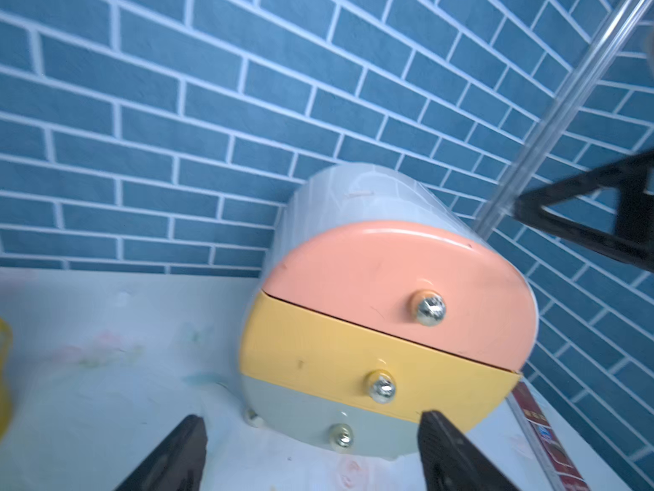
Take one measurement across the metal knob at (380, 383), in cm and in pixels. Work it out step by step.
Real span ≈ 2.4 cm
Edges: (380, 370), (380, 403)
Span in the image = 403 − 370 = 33 px
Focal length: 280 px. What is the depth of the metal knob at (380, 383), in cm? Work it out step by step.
Depth = focal length × real span / span in the image = 280 × 2.4 / 33 = 20.4 cm
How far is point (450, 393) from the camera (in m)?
0.227
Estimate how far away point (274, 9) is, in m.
0.315
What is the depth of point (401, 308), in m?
0.191
